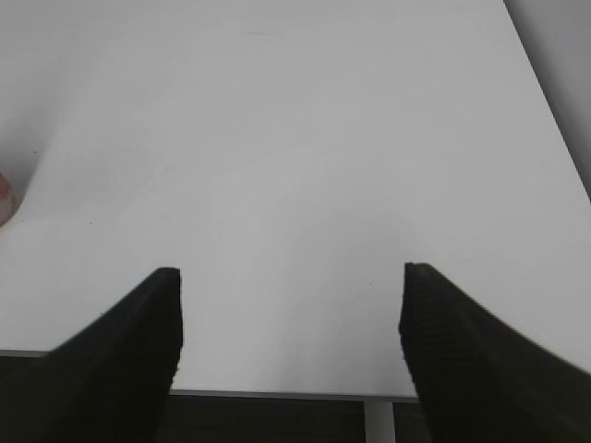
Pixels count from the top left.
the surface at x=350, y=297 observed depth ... 0.374 m
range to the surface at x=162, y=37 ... 0.572 m
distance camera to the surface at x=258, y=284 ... 0.381 m
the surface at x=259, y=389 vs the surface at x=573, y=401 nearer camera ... the surface at x=573, y=401
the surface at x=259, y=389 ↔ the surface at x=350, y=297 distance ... 0.101 m
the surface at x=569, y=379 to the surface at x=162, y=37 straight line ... 0.595 m
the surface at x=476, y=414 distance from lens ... 0.078 m
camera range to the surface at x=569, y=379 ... 0.069 m
